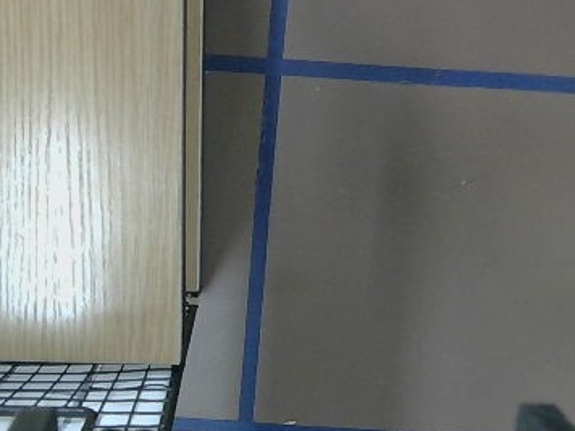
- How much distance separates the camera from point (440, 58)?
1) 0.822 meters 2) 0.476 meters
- 2)
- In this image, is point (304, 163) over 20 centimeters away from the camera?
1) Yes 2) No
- 1)
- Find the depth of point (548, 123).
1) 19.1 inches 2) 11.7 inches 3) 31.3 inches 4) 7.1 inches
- 1)
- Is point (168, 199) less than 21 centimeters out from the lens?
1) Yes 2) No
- 2)
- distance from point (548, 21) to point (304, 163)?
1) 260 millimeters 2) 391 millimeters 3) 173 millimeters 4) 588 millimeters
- 3)
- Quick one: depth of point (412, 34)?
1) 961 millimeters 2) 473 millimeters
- 2)
